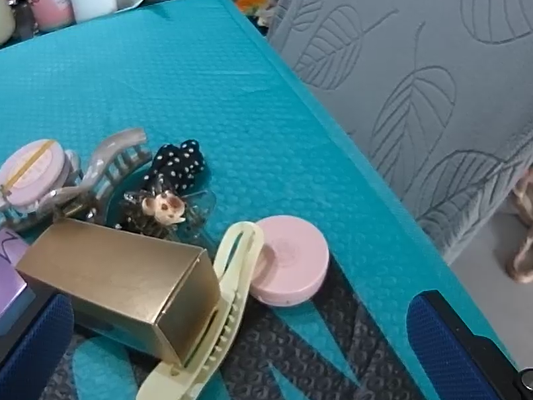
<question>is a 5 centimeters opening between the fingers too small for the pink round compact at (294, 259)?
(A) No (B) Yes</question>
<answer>A</answer>
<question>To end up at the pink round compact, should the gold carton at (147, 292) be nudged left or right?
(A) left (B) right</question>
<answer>B</answer>
